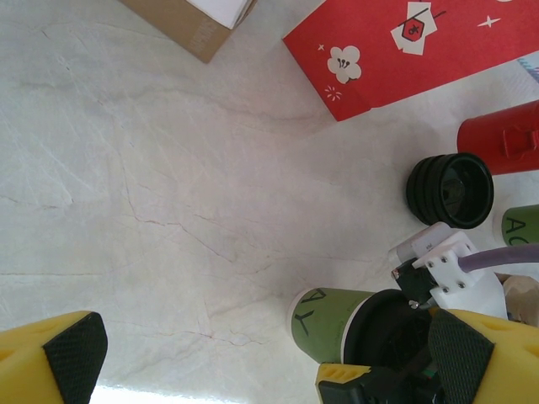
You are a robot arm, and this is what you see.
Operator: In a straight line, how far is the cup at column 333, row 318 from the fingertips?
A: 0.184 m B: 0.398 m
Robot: A: 0.184 m
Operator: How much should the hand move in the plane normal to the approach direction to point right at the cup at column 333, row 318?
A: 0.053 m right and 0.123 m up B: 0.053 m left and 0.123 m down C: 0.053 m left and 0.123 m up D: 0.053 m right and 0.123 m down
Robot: D: 0.053 m right and 0.123 m down
